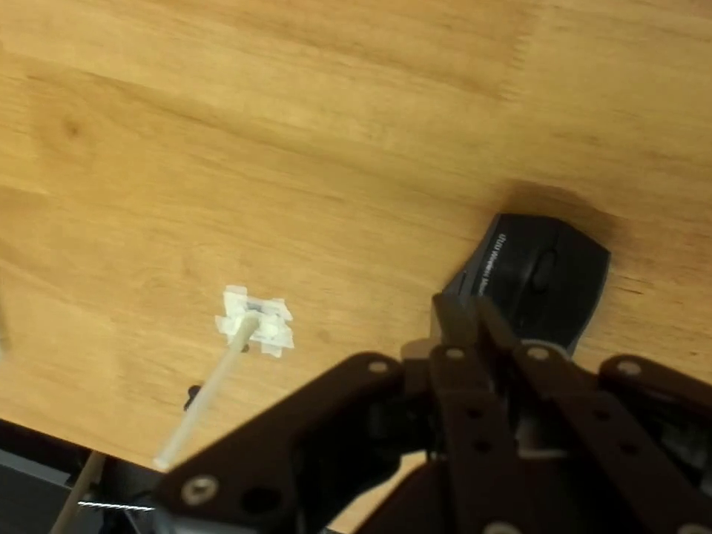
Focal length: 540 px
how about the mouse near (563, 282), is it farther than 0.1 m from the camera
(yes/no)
Yes.
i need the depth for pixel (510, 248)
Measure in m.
Depth: 0.231 m.
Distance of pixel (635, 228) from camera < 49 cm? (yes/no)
Yes.
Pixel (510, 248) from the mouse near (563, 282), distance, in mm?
roughly 26 mm
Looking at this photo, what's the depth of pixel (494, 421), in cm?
About 9.5 cm.
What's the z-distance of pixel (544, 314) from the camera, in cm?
23.2 cm.
